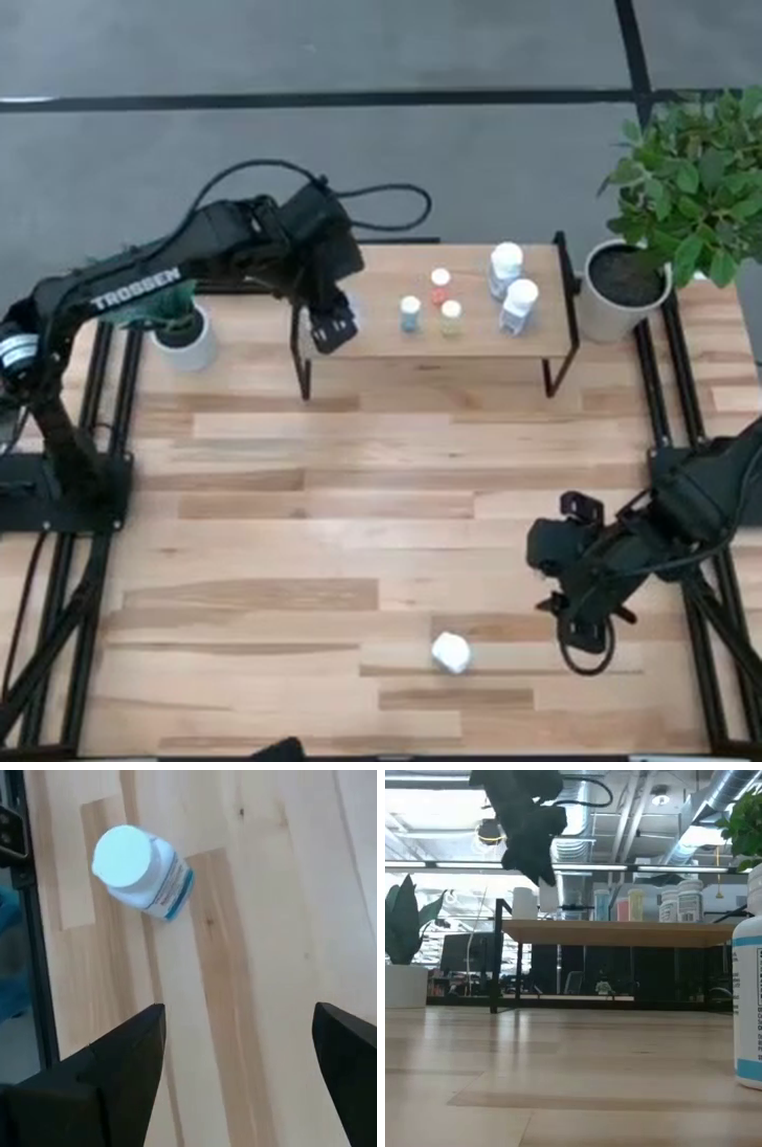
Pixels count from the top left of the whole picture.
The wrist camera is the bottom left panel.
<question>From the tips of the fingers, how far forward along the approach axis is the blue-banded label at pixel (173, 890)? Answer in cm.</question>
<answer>About 15.7 centimeters</answer>
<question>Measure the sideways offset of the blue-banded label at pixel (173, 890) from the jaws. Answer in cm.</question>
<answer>3.8 centimeters to the left</answer>
